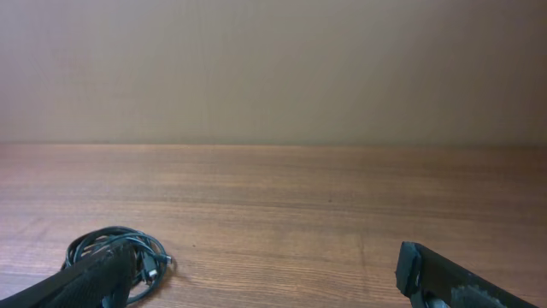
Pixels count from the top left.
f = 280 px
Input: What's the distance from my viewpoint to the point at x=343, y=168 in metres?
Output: 0.525
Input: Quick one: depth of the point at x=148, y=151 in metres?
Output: 0.641
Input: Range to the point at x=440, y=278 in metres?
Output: 0.074
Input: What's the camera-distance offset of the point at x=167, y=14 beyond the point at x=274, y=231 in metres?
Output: 0.176
